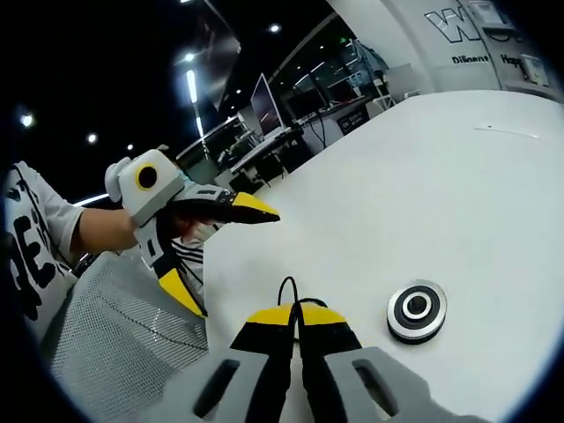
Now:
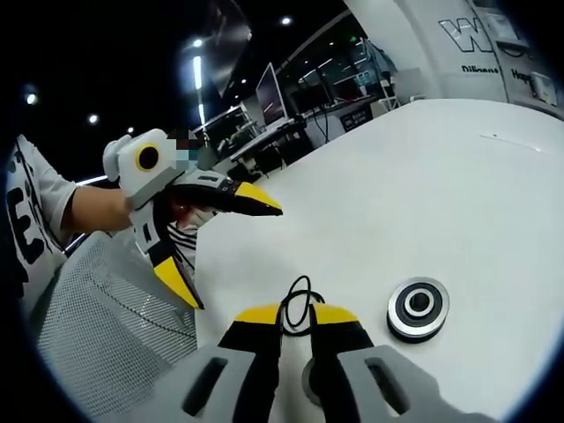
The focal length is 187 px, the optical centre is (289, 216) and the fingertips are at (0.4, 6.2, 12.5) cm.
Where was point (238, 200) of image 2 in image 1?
[236, 210]
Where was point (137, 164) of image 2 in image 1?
[137, 184]
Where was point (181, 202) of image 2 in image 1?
[183, 217]
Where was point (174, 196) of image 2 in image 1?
[176, 211]
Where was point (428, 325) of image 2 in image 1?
[426, 327]
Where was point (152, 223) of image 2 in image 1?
[156, 238]
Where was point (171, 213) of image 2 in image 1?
[175, 229]
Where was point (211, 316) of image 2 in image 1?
[219, 324]
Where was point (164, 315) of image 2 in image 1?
[175, 328]
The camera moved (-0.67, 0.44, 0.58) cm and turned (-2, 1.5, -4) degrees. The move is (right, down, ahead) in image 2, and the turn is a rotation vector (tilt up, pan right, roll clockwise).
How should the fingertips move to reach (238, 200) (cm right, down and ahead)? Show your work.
In image 1: (236, 210)
Lens distortion: small
Without the rotation = (236, 210) rotated by (2, -1.5, 4) degrees = (231, 199)
Disparity in x = 231 − 238 = -7 px, too small to triangulate
Depth ≈ 17.0 cm
Right of the camera ≈ -4.8 cm
Down from the camera ≈ -1.5 cm
From the fingertips = (right, down, depth) − fingertips = (-4.8, -1.5, 17.0) − (0.4, 6.2, 12.5) = (-5.2, -7.7, 4.5) cm
Between the fingers? no
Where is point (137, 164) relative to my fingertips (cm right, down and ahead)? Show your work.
In image 1: (137, 184)
Lens distortion: too large to triangulate
Depth ≈ 13.1 cm
Right of the camera ≈ -14.8 cm
Down from the camera ≈ -5.1 cm
From the fingertips = (right, down, depth) − fingertips = (-14.8, -5.1, 13.1) − (0.4, 6.2, 12.5) = (-15.2, -11.3, 0.6) cm
Between the fingers? no
